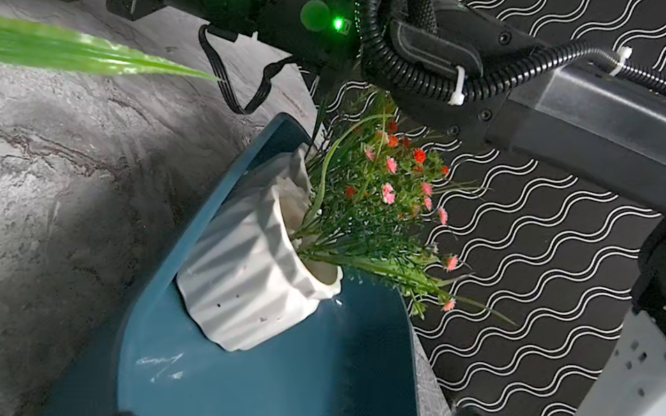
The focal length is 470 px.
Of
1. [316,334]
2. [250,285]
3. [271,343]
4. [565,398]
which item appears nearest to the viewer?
[250,285]

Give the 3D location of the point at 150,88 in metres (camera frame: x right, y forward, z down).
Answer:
(-0.154, 0.375, -0.094)

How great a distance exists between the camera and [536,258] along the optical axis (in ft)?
2.436

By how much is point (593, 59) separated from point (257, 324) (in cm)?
23.8

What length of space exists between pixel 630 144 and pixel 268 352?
0.271m

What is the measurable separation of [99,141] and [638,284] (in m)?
0.380

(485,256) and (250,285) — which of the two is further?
(485,256)

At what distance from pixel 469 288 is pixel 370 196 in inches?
21.58

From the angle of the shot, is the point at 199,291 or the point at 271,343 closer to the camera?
the point at 199,291

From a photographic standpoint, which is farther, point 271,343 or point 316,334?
point 316,334

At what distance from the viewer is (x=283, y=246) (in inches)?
10.96

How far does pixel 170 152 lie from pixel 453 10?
23.2 centimetres

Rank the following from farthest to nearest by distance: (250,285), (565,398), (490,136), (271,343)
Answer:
1. (565,398)
2. (271,343)
3. (250,285)
4. (490,136)

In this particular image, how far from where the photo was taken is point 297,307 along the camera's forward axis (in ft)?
0.964

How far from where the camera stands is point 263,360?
355mm

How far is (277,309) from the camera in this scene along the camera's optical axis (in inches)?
11.45

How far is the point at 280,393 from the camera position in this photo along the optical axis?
35.6cm

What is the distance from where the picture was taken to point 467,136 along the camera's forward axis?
259 millimetres

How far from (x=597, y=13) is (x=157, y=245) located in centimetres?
72.2

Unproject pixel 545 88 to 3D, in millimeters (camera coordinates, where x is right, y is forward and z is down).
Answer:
(110, 249, -59)

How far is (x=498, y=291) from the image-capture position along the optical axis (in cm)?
76.1

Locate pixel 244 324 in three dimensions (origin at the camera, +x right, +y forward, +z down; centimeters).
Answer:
(-5.7, 29.7, 6.8)

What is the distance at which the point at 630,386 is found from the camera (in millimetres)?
353
